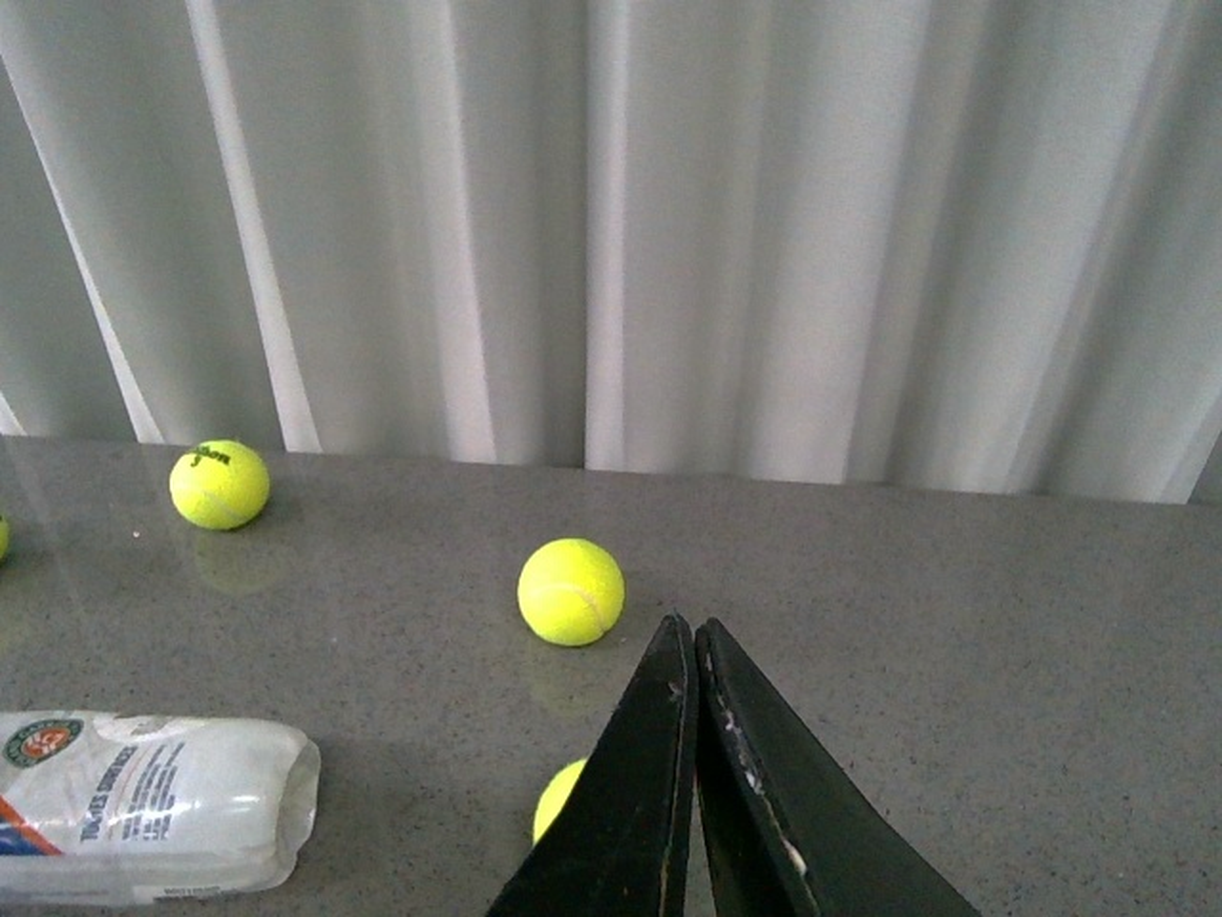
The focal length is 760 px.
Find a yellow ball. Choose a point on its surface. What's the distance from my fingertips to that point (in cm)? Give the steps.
Where the fingertips would meet: at (671, 638), depth ≈ 10.0 cm
Yellow ball: at (569, 583), depth ≈ 46.5 cm
Forward = object depth - fingertip depth = 46.5 - 10.0 = 36.5 cm
Right of the fingertips ≈ -3.3 cm
Down from the fingertips ≈ 4.8 cm
Total distance = √(forward² + right² + down²) = √(36.5² + (-3.3)² + 4.8²) = 37.0 cm
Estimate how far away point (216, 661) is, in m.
0.480
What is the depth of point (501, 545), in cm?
59.1
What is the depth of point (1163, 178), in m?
0.564
